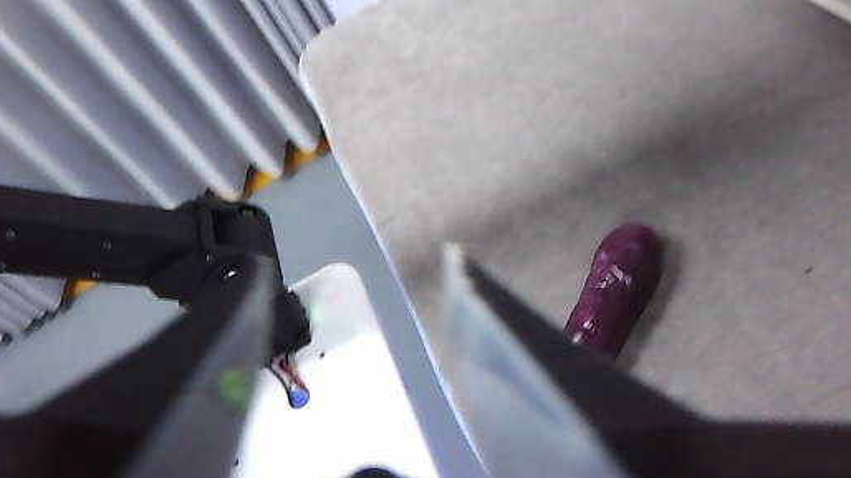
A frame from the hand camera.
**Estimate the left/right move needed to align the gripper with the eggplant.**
17.3 cm right.

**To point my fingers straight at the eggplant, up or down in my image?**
Down.

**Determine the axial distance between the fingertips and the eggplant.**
32.1 cm.

